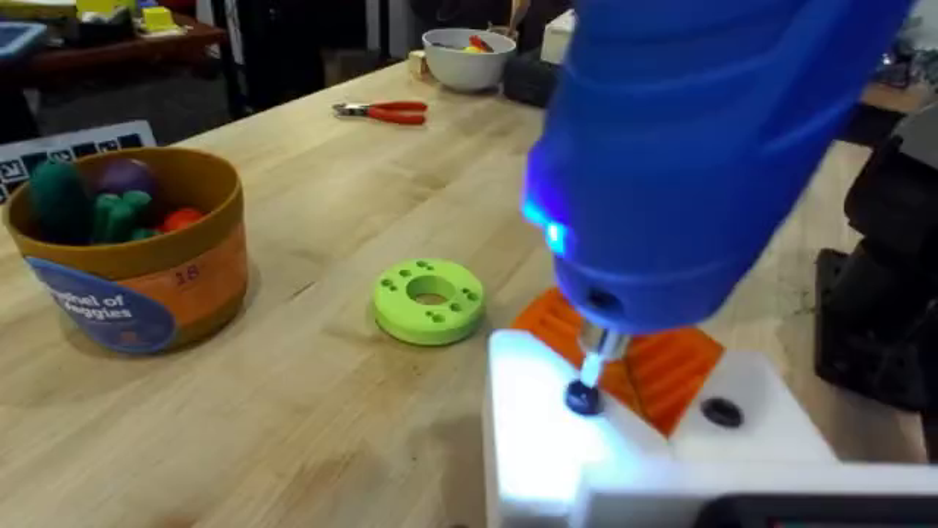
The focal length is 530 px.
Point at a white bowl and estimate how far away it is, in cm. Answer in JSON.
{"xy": [469, 55], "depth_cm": 80.3}
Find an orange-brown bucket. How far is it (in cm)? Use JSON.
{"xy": [139, 264], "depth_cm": 32.1}
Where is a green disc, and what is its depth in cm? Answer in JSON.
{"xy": [427, 299], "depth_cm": 43.6}
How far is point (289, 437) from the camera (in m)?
0.329
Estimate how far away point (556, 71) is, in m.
0.807
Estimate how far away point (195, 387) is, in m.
0.354
